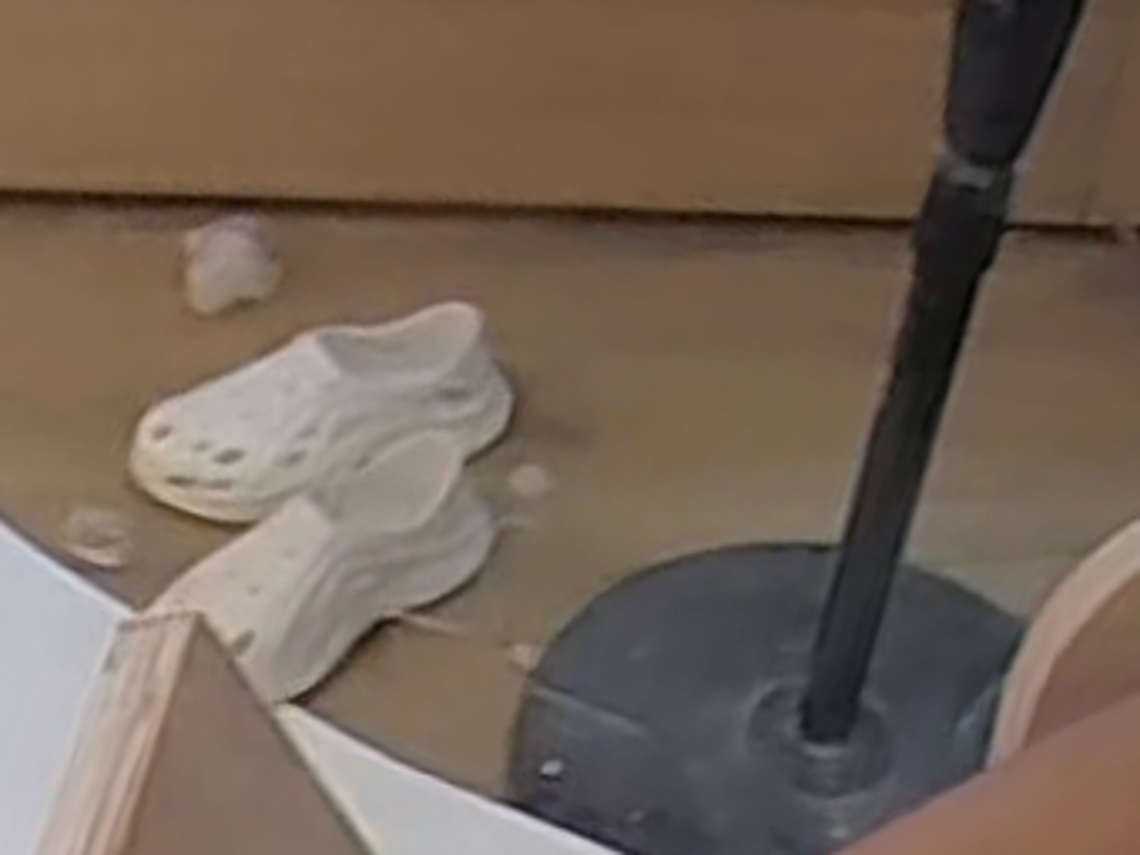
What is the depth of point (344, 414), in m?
1.562
